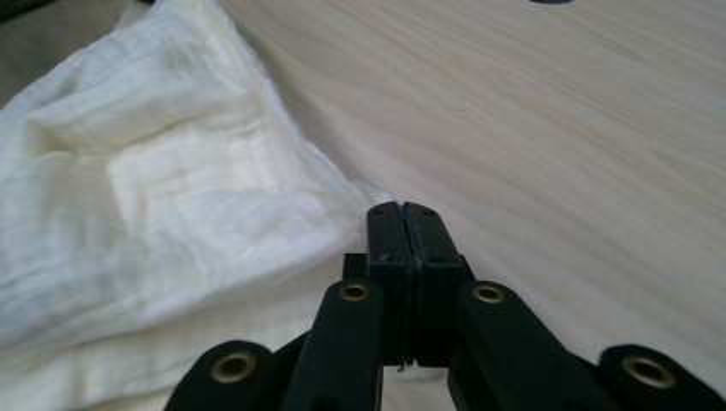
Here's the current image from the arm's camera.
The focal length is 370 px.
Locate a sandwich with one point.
No sandwich visible.
How far is the spot at pixel column 439, row 103 from where the picture was taken?
199 millimeters.
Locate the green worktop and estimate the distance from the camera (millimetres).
Not visible.
What's the 3D distance the spot at pixel column 528, row 220 to the cloth seen at column 146, row 197?
173 millimeters.
Say the depth of the spot at pixel column 639, row 148.
175 millimeters.
